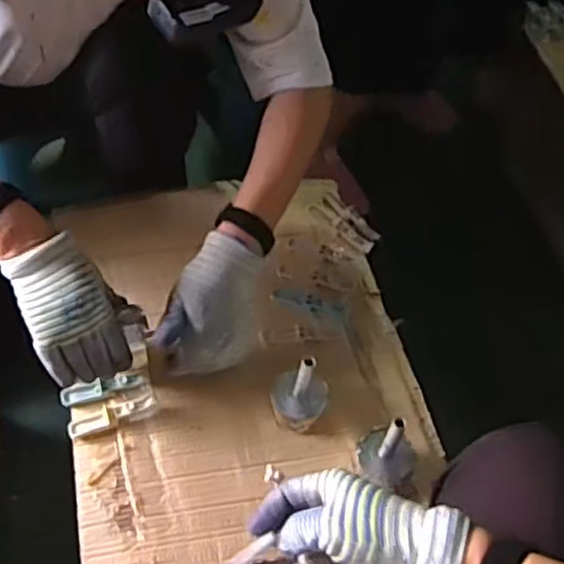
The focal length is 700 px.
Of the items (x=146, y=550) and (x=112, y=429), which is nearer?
(x=146, y=550)

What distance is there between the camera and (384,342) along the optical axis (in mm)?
877

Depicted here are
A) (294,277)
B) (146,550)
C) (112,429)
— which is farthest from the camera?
(294,277)

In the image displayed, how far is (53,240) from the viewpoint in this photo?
0.693 meters

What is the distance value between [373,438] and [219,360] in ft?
0.608

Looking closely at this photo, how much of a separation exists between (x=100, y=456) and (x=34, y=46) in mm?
510

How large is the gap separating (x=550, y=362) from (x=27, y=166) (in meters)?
1.061

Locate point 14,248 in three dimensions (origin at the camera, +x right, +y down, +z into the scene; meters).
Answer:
(-0.273, -0.032, 0.697)

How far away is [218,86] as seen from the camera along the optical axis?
1.443 m

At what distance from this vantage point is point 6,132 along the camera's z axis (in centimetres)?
124.9

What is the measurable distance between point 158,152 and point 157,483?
0.457 meters

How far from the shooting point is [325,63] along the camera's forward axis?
33.60 inches

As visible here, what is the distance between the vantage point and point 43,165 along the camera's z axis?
4.585ft

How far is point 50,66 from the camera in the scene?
92.3 centimetres

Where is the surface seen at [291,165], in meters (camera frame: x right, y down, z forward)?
(0.008, -0.133, 0.838)

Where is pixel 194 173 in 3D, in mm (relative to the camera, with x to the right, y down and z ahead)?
(-191, -227, 1506)

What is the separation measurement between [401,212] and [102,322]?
3.009 ft

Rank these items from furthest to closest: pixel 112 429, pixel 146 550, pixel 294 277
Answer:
pixel 294 277 > pixel 112 429 > pixel 146 550

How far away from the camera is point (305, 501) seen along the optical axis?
52.2 centimetres

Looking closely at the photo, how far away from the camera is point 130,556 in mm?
666

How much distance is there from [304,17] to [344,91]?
58.8 centimetres
